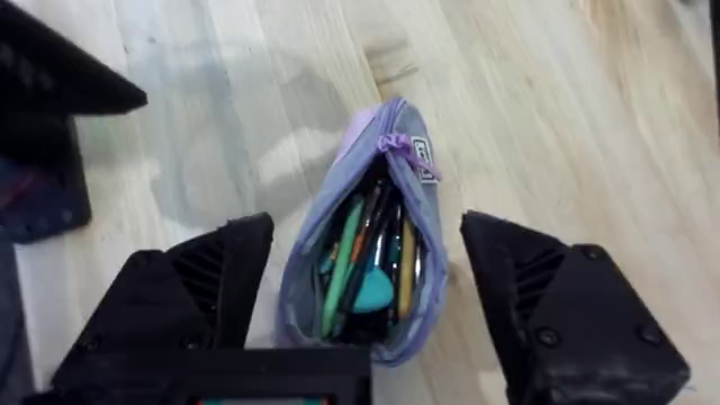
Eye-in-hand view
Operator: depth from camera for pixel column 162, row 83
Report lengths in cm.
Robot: The camera is 40 cm from pixel column 162, row 83.
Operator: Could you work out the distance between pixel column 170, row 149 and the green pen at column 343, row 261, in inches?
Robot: Roughly 8 in.
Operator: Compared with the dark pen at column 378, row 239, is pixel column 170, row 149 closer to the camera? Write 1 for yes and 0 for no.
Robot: 0
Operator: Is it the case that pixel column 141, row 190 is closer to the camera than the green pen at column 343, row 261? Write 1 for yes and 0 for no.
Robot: 0
